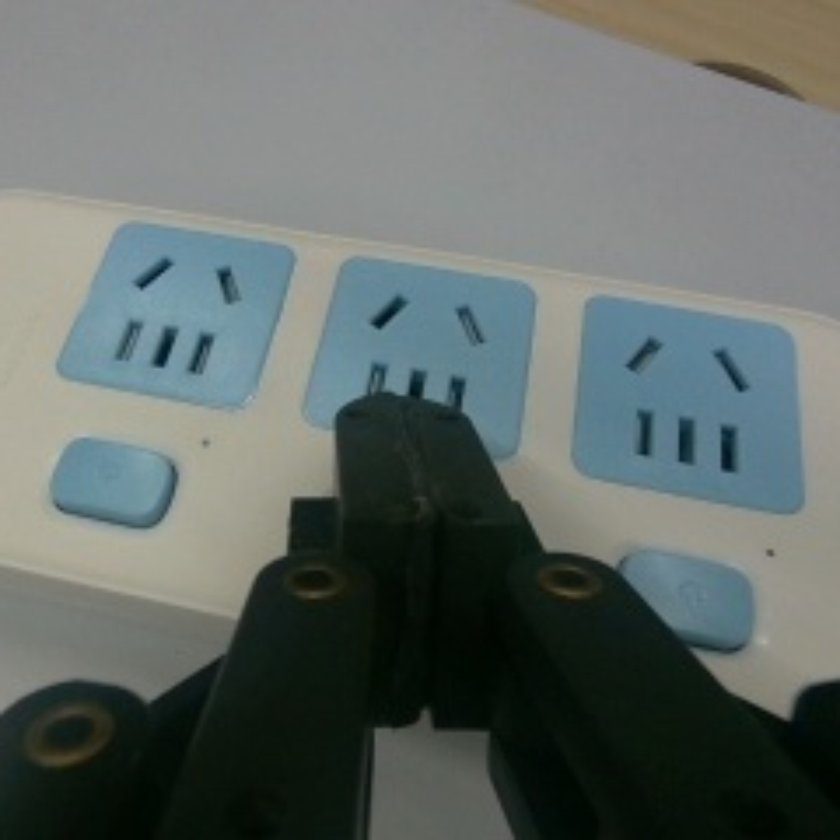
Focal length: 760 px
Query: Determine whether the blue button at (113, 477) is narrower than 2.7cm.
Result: Yes.
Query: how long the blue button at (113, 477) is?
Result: 1.9cm.
